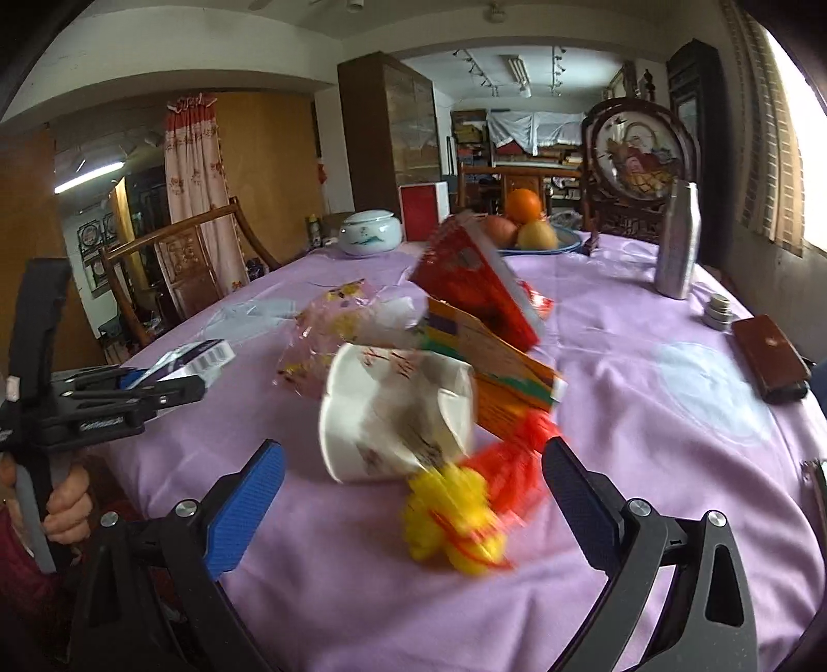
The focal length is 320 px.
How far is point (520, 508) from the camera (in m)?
0.144
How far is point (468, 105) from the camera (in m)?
4.039
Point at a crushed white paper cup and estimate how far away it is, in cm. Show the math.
Position in the image: (397, 411)
Endpoints: (321, 410), (473, 425)
Size in the image = √((473 - 321)² + (425 - 410)²) = 153 px
Physical size ≈ 8.9 cm
Depth = focal length · physical size / size in the image = 320 · 8.9 / 153 = 18.6 cm
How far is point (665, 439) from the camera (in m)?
0.181
